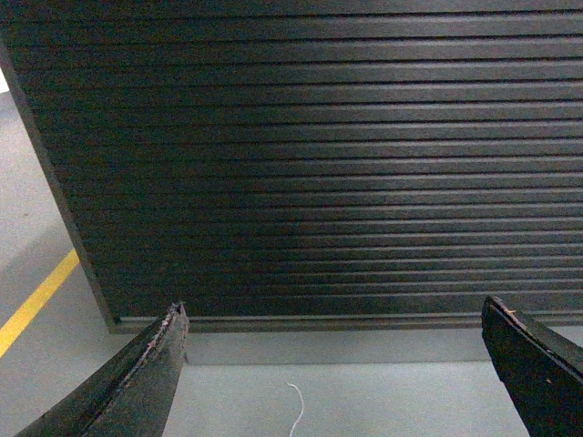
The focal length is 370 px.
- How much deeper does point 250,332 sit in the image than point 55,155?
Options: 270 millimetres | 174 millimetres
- 174 millimetres
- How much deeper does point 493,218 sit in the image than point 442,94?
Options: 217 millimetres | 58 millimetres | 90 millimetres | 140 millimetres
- 90 millimetres
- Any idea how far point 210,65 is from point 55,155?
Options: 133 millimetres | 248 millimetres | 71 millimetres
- 248 millimetres
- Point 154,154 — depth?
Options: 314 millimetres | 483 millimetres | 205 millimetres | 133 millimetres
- 483 millimetres
